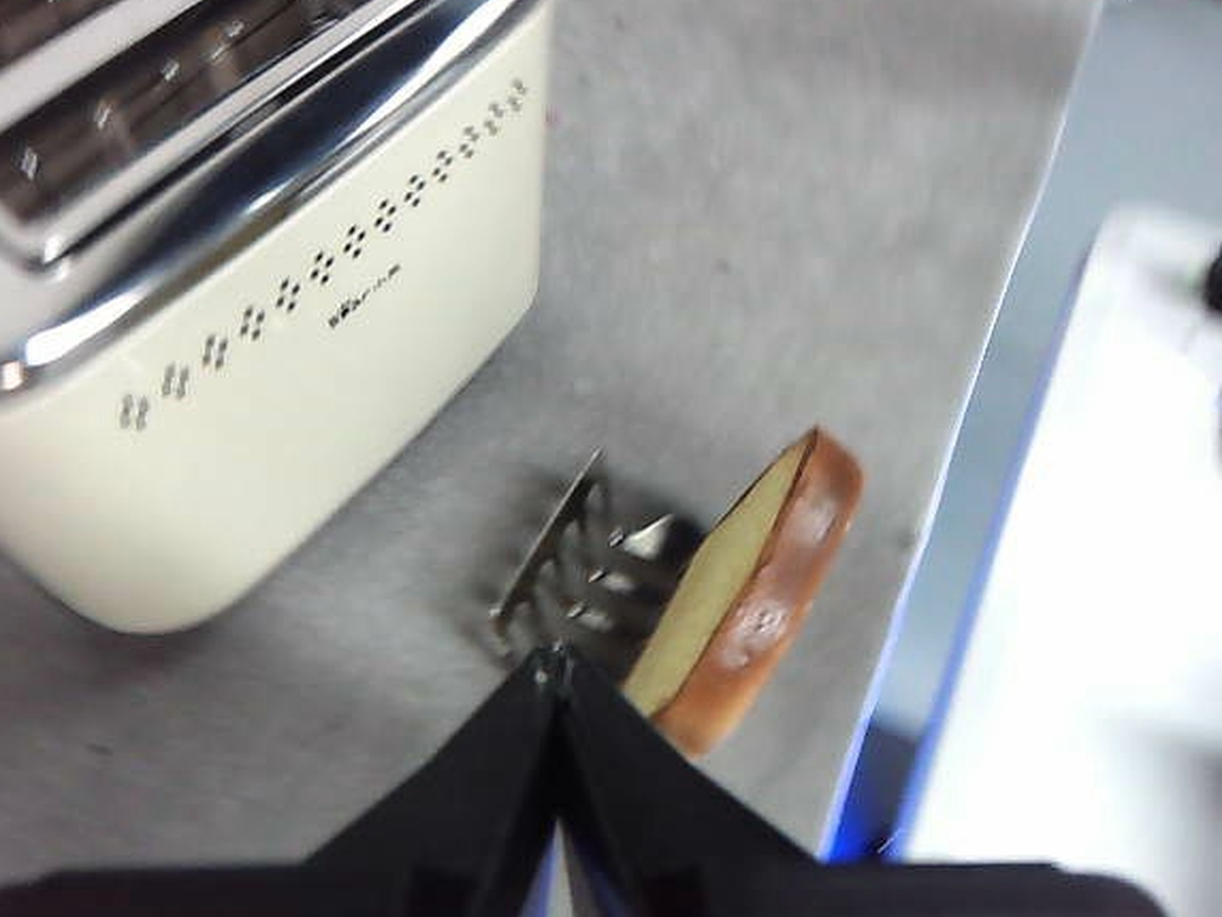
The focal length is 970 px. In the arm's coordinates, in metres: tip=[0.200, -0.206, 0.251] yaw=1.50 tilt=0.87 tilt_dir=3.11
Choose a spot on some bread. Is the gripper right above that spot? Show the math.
Bread: pixel (741, 602)
Spot straight below the gripper: (589, 889)
Gap right in the image ≈ 0.042 m
Gap up in the image ≈ 0.053 m
Image right, in the arm's axes = (cos(yaw), sin(yaw)) = (cos(1.50), sin(1.50)) = (0.071, 0.997)
Image up, in the arm's axes = (-sin(yaw), cos(yaw)) = (-0.997, 0.071)
Move = gap right × image right + gap up × image up = 0.042 × (0.071, 0.997) + 0.053 × (-0.997, 0.071) = (-0.050, 0.046) m
New position = tip + move = (0.200, -0.206) + (-0.050, 0.046) = (0.150, -0.160) m
Length of the move = √((-0.050)² + 0.046²) = 0.068 m
Lined up (within 0.02 m)? 0.068 ≥ 0.02, so no
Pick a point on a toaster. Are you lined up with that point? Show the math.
Toaster: pixel (201, 222)
Spot straight below the gripper: (589, 889)
Gap right in the image ≈ -0.092 m
Gap up in the image ≈ 0.136 m
Image right, in the arm's axes = (cos(yaw), sin(yaw)) = (cos(1.50), sin(1.50)) = (0.071, 0.997)
Image up, in the arm's axes = (-sin(yaw), cos(yaw)) = (-0.997, 0.071)
Move = gap right × image right + gap up × image up = -0.092 × (0.071, 0.997) + 0.136 × (-0.997, 0.071) = (-0.142, -0.082) m
New position = tip + move = (0.200, -0.206) + (-0.142, -0.082) = (0.058, -0.288) m
Length of the move = √((-0.142)² + (-0.082)²) = 0.164 m
Lined up (within 0.02 m)? 0.164 ≥ 0.02, so no
